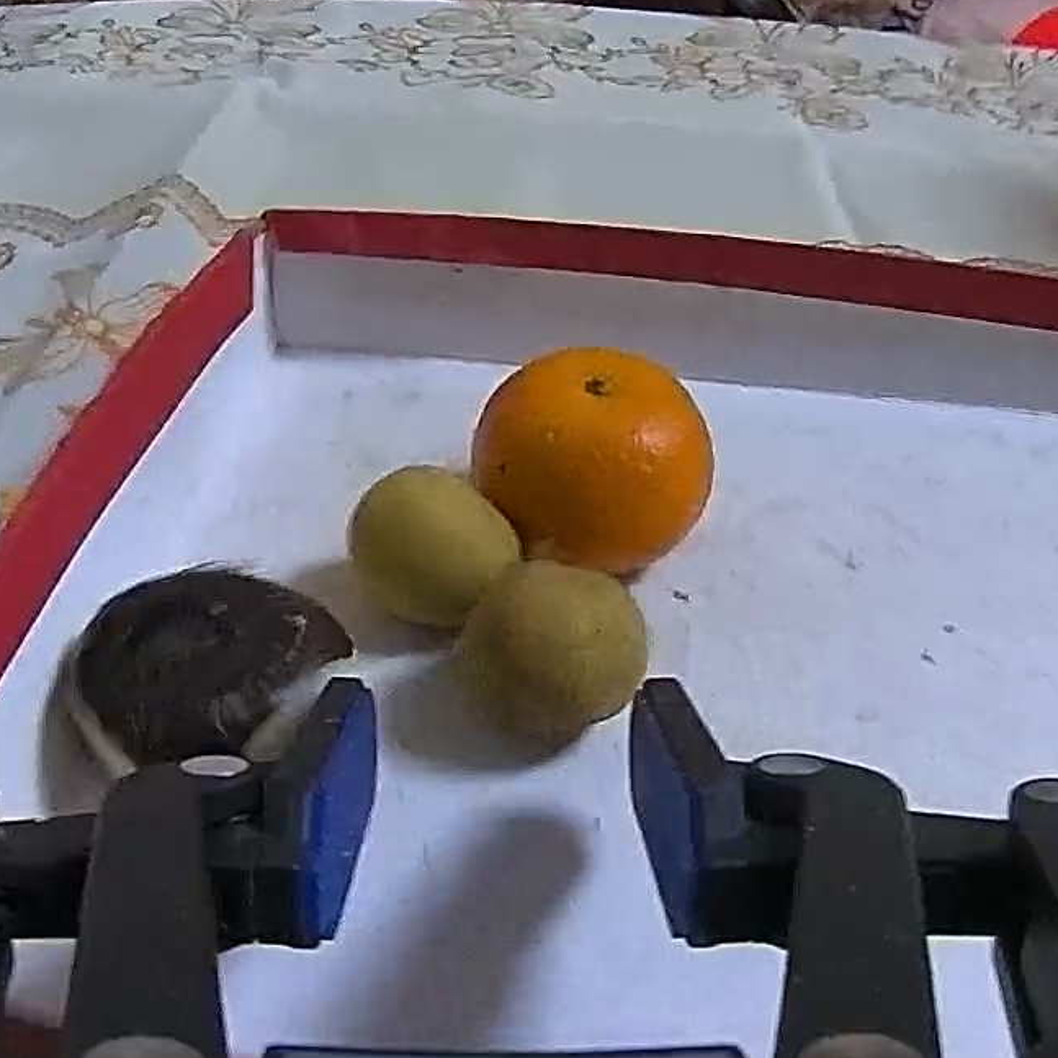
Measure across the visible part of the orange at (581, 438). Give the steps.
Real span ≈ 4.1 cm
Endpoints: (526, 363), (665, 551)
Span in the image = √((665 - 526)² + (551 - 363)²) = 234 px
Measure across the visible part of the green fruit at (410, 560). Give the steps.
Real span ≈ 2.5 cm
Endpoints: (373, 600), (475, 490)
Span in the image = √((475 - 373)² + (600 - 490)²) = 150 px
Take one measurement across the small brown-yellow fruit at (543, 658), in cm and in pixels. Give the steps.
Real span ≈ 2.8 cm
Endpoints: (487, 715), (619, 583)
Span in the image = √((619 - 487)² + (715 - 583)²) = 187 px
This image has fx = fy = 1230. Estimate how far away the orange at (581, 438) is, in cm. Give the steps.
Depth = focal length · real span / span in the image = 1230 · 4.1 / 234 = 21.6 cm
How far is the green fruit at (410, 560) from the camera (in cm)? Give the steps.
Depth = focal length · real span / span in the image = 1230 · 2.5 / 150 = 20.5 cm
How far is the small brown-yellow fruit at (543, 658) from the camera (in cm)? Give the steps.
Depth = focal length · real span / span in the image = 1230 · 2.8 / 187 = 18.4 cm
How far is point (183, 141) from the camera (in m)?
0.398
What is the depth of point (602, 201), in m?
0.365
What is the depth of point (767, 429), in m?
0.263
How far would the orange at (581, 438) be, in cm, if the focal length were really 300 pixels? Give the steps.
Depth = focal length · real span / span in the image = 300 · 4.1 / 234 = 5.3 cm
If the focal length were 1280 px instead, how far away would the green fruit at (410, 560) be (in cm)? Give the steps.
Depth = focal length · real span / span in the image = 1280 · 2.5 / 150 = 21.3 cm
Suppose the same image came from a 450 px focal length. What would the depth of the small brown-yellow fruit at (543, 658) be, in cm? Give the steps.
Depth = focal length · real span / span in the image = 450 · 2.8 / 187 = 6.7 cm
